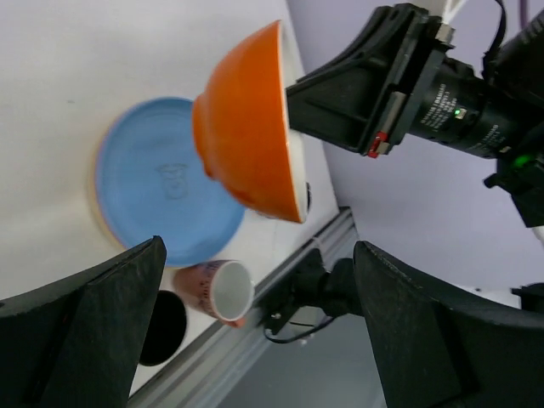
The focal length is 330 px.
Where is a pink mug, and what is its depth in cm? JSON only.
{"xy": [205, 292], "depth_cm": 36.4}
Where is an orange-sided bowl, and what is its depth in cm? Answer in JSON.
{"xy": [250, 150], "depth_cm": 16.3}
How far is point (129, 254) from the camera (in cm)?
12.1
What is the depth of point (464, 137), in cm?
25.5
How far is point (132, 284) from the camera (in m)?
0.116
